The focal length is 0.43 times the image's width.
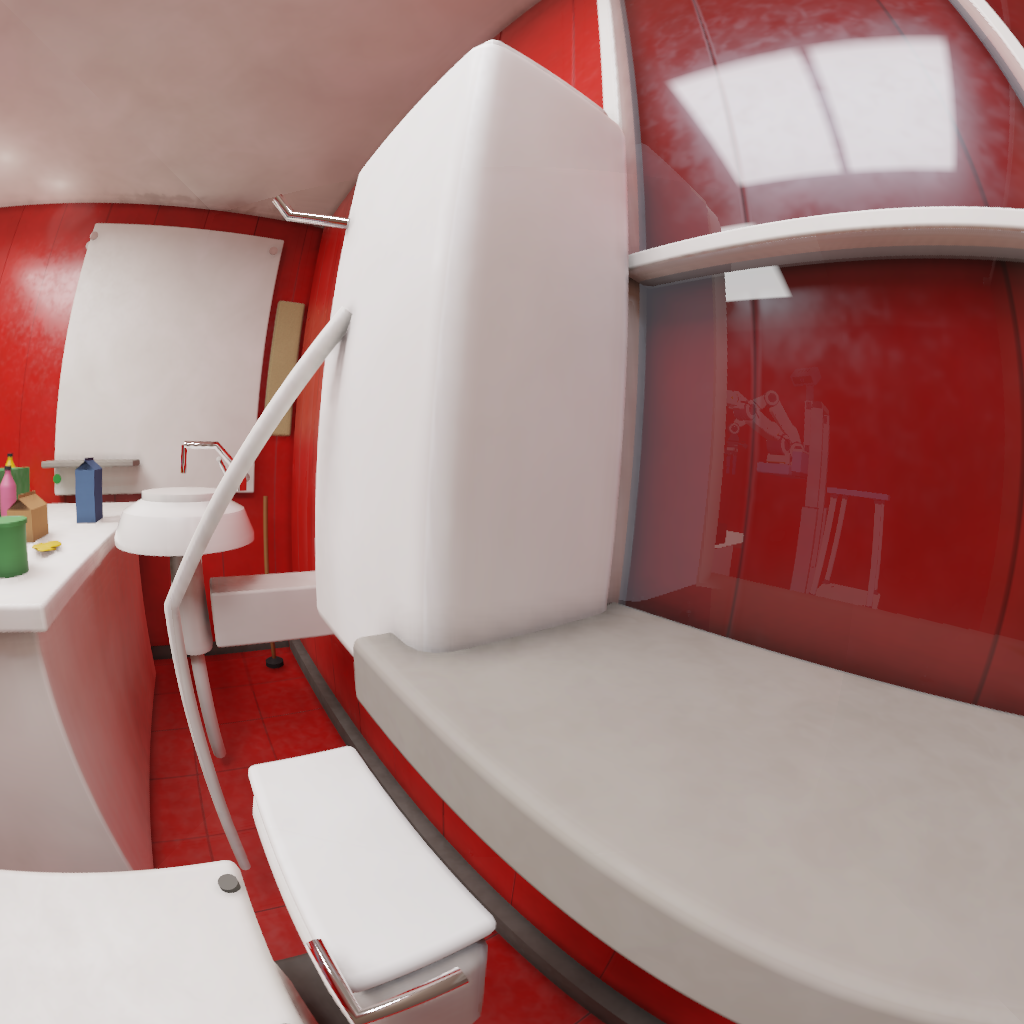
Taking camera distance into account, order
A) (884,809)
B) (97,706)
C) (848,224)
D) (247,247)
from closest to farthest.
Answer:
(884,809)
(848,224)
(97,706)
(247,247)

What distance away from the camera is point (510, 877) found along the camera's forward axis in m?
0.768

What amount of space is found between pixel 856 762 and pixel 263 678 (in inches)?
91.18

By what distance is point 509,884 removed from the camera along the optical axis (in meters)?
0.772

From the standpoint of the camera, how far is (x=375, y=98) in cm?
103.4

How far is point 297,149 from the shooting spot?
49.94 inches

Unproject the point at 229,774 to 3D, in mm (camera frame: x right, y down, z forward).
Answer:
(-1000, 929, 1136)

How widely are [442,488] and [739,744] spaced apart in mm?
287

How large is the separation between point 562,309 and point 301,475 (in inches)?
75.97

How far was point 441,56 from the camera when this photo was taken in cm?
85.0

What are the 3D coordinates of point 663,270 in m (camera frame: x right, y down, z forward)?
(0.181, -0.288, 0.449)

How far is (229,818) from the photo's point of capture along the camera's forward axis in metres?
0.633

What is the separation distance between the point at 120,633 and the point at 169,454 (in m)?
1.014

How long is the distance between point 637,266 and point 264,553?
2067mm

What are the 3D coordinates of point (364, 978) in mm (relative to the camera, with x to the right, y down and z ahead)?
(-110, 347, 180)

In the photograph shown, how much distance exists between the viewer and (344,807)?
14.79 inches

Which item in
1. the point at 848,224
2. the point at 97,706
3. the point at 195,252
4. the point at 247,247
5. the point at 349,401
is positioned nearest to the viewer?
the point at 848,224

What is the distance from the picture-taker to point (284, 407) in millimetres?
509

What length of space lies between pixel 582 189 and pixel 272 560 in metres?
2.334

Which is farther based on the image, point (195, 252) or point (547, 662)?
point (195, 252)

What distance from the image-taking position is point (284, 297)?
198.1 centimetres

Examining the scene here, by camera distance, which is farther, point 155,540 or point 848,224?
point 155,540
